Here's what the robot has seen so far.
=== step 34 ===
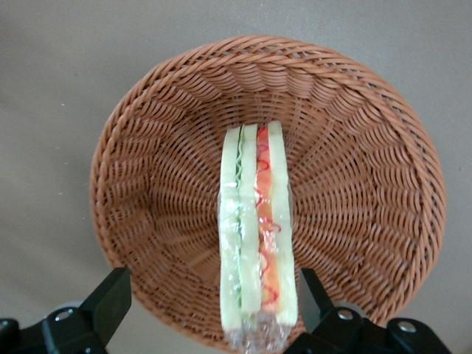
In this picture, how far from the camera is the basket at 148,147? 266 mm.
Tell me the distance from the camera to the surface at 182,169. 277 mm.
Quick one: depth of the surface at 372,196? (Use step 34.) 259 mm.
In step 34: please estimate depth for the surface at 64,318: 103 mm.
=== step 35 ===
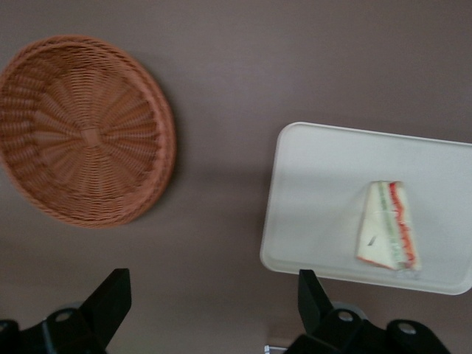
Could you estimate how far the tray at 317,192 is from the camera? 487 mm.
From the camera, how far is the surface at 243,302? 543 mm.
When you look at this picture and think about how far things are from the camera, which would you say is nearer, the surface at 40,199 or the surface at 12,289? The surface at 40,199.
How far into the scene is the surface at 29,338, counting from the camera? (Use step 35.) 101 mm.
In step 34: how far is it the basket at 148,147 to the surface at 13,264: 262 mm.
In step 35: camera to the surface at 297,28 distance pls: 434 mm.
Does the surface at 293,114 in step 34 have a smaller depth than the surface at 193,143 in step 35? Yes.
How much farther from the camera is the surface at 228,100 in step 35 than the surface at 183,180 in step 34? 183 mm.
